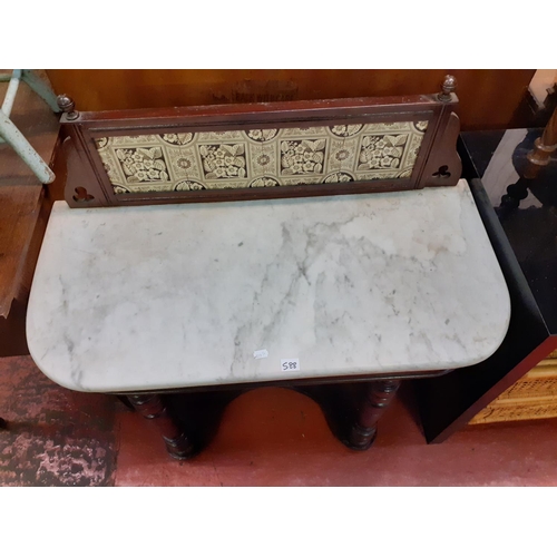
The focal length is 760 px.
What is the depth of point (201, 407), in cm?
204.1
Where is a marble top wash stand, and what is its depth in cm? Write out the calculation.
Pixel: (264, 285)
Opposite edges: (33, 292), (501, 279)
Size in the image = sqrt((501 - 33)^2 + (292 - 279)^2) = 468 px
Physical size ≈ 96.0 cm
Depth = focal length * physical size / size in the image = 760 * 96.0 / 468 = 155.9 cm
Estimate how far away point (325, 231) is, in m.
1.637
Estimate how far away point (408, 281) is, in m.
1.567
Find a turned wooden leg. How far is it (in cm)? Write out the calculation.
Pixel: (164, 424)
Opposite edges: (139, 394), (189, 456)
Size in the image = sqrt((189 - 139)^2 + (456 - 394)^2) = 80 px
Physical size ≈ 18.6 cm
Depth = focal length * physical size / size in the image = 760 * 18.6 / 80 = 176.7 cm
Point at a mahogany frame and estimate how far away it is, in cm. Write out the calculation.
Pixel: (260, 117)
Opposite edges: (66, 154), (457, 134)
Size in the image = sqrt((457 - 66)^2 + (154 - 134)^2) = 392 px
Physical size ≈ 78.7 cm
Depth = focal length * physical size / size in the image = 760 * 78.7 / 392 = 152.6 cm
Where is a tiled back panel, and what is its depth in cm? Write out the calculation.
Pixel: (261, 157)
Opposite edges: (105, 166), (419, 148)
Size in the image = sqrt((419 - 105)^2 + (166 - 148)^2) = 315 px
Physical size ≈ 65.9 cm
Depth = focal length * physical size / size in the image = 760 * 65.9 / 315 = 159.0 cm
